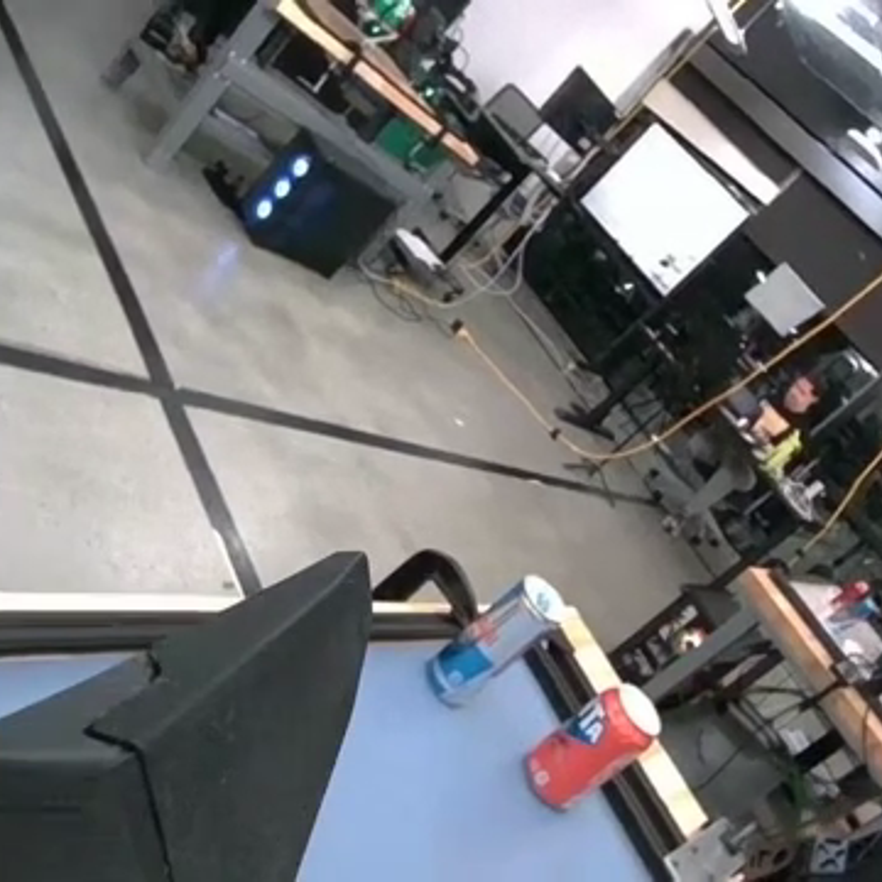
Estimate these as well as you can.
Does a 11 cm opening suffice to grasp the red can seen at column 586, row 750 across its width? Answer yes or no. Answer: Yes.
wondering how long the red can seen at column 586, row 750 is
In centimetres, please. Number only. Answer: 13.4
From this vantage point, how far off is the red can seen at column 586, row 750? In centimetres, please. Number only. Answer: 72.4
